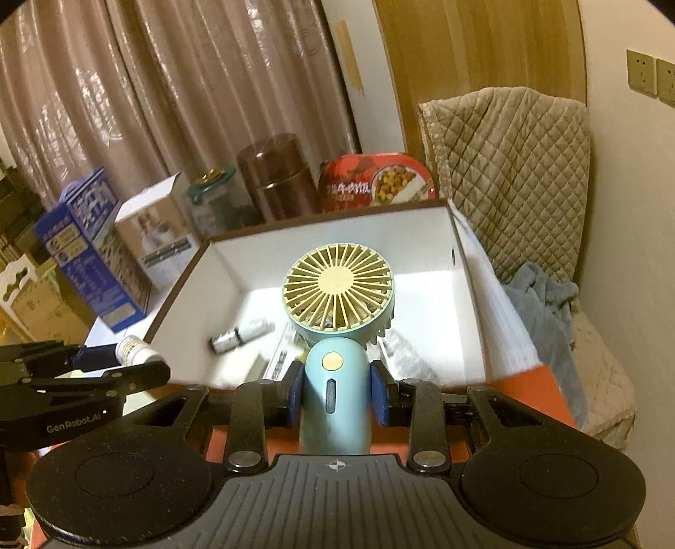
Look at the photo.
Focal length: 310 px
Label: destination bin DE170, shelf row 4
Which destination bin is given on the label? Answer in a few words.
Bin DE170
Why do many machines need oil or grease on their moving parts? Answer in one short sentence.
Oil or grease reduces friction and wear between the moving parts.
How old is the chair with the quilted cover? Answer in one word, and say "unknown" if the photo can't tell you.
Unknown
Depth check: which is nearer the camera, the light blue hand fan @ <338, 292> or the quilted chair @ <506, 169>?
the light blue hand fan
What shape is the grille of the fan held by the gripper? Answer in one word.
Round
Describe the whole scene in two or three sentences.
A black robotic gripper holds a light blue handheld fan with a yellowish grille in front of an open white box on a table. Packages, a jar and a brown container stand behind the box, with shiny curtains in the background. To the right is a chair with a quilted beige cover and a grey cloth lying on it.
